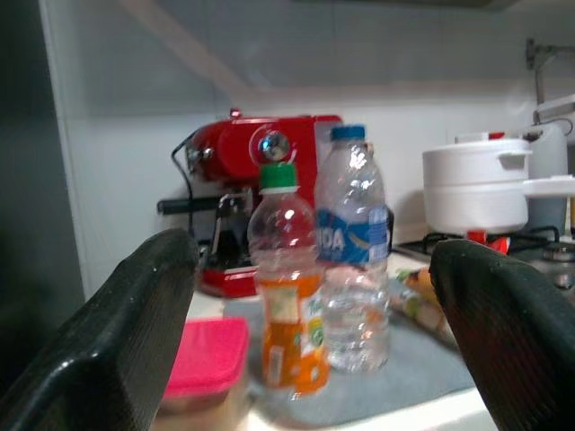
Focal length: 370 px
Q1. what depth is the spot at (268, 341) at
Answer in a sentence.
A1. From where the picture was taken, the spot at (268, 341) is about 28.7 cm away.

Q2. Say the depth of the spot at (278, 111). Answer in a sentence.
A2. The distance from the camera to the spot at (278, 111) comes out to 82.2 cm.

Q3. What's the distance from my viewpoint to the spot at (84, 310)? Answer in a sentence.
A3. Judging by eye, the spot at (84, 310) is 6.3 cm from the camera.

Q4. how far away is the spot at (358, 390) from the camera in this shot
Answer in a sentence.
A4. The scene depth at the spot at (358, 390) is 28.9 cm.

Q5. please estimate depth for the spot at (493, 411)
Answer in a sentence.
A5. The distance between the lens and the spot at (493, 411) is 7.3 cm.

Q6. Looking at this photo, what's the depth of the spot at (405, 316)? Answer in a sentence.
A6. The distance from the camera to the spot at (405, 316) is 41.3 cm.

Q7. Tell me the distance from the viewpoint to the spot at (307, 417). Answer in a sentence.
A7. The spot at (307, 417) lies at roughly 26.0 cm from the camera.

